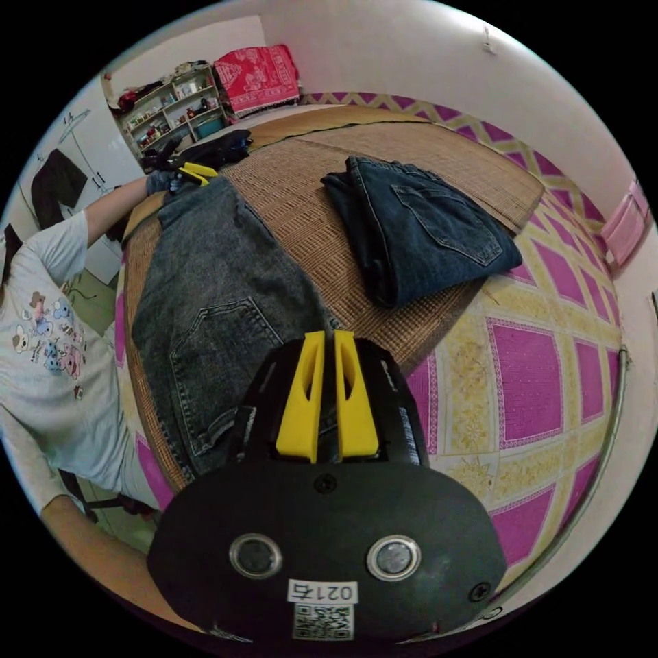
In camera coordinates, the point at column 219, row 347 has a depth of 0.220 meters.
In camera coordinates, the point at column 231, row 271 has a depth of 0.276 meters.
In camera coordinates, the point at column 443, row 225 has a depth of 0.229 meters.
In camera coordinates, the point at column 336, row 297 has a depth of 0.250 meters.
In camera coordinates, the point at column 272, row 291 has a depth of 0.234 meters.
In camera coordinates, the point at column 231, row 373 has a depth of 0.207 meters.
